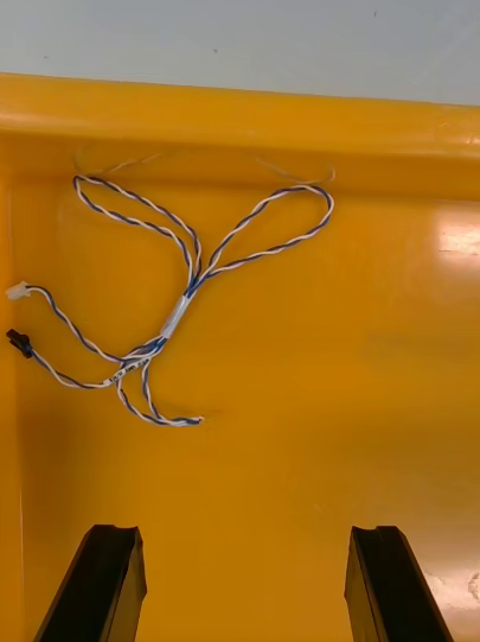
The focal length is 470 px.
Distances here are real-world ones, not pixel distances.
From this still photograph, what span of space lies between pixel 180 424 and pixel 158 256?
0.244 feet

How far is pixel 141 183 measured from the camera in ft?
0.626

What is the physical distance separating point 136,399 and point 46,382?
0.130 ft

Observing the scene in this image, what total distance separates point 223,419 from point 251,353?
1.30 inches

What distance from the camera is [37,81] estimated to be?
0.408ft

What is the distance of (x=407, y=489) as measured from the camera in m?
0.219

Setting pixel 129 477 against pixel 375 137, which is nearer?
pixel 375 137

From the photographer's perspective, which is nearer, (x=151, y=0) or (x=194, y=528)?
(x=151, y=0)

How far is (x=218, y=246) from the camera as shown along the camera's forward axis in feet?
0.632

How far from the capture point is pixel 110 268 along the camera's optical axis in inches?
7.79

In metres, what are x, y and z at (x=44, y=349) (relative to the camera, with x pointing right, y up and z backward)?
(-0.084, -0.012, -0.203)

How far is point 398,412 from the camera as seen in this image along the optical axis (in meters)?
0.213

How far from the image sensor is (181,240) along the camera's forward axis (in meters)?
0.192

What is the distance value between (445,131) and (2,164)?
0.148 meters

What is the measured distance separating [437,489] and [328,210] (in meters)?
0.140

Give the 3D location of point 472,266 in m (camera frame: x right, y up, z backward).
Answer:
(0.102, 0.024, -0.202)

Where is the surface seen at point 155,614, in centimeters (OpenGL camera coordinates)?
(-4.1, -14.2, -22.7)

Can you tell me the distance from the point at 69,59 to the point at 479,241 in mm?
187

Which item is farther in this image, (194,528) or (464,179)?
(194,528)

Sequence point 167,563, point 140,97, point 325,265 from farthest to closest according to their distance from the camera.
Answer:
1. point 167,563
2. point 325,265
3. point 140,97

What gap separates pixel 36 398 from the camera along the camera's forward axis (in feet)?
0.678

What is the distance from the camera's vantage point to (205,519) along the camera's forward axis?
219 millimetres

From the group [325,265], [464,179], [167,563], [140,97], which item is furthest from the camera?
[167,563]
